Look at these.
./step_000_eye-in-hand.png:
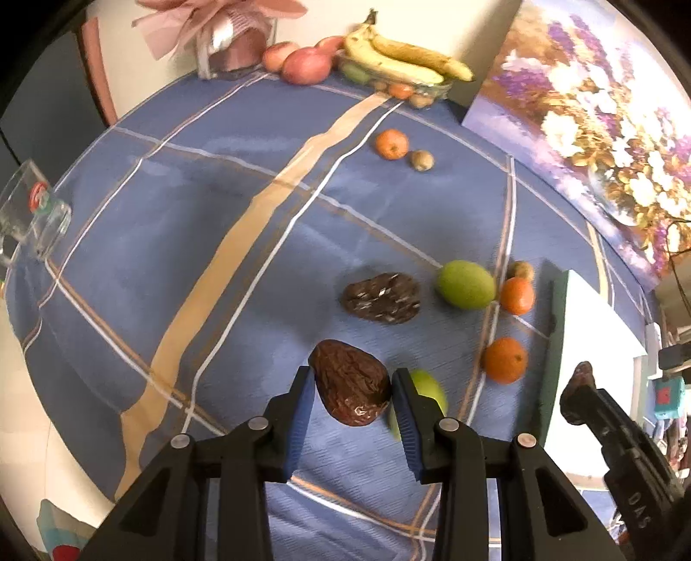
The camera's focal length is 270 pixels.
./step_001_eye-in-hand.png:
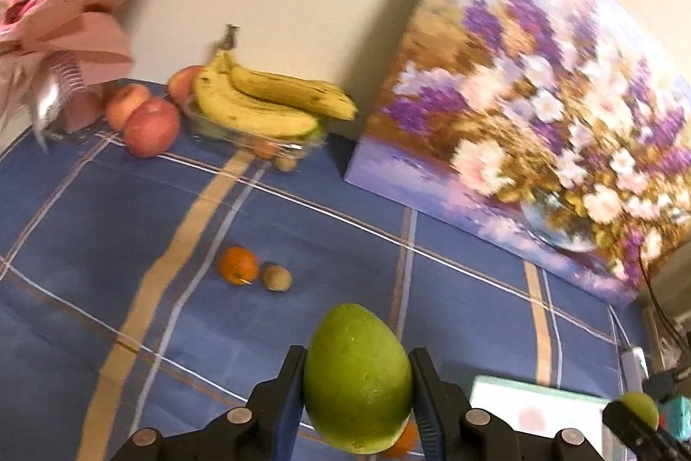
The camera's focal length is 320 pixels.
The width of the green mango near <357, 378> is 3.3 centimetres.
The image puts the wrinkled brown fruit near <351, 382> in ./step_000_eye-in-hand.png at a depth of 10.6 centimetres.
